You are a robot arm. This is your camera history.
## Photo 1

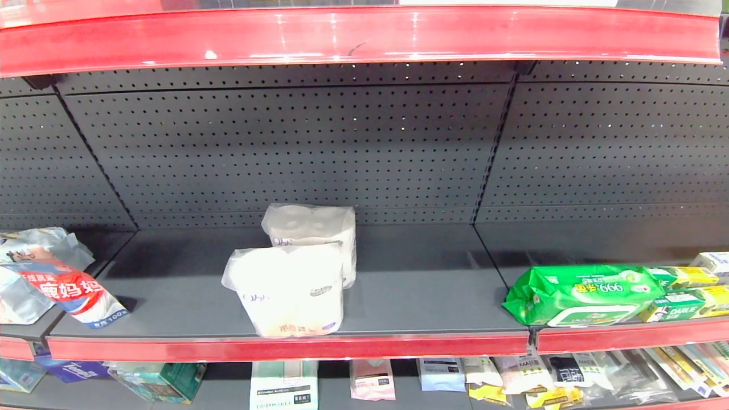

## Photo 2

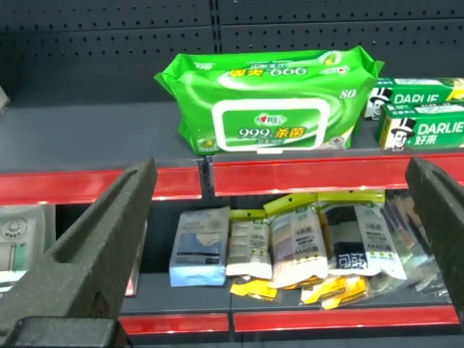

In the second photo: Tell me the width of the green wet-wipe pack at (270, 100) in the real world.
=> Best guess: 10.4 cm.
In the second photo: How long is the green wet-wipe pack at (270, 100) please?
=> around 18.5 cm
